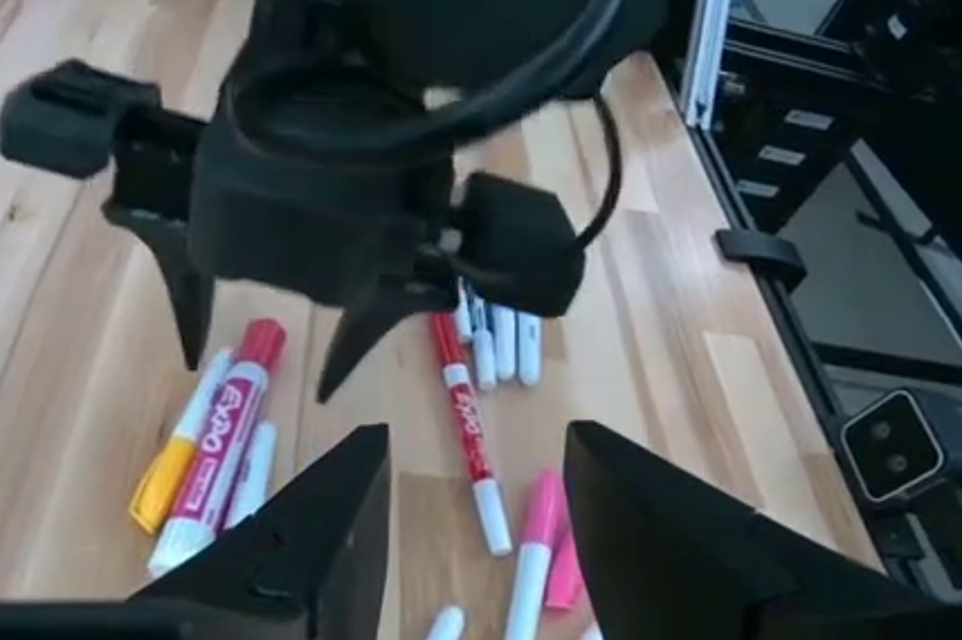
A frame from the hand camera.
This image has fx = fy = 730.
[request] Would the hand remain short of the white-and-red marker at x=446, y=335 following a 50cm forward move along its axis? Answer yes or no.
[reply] no
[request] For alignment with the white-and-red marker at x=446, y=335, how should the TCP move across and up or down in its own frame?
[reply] 0.2cm to the right; 6.7cm down
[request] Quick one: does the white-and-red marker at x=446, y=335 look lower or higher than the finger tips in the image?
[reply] higher
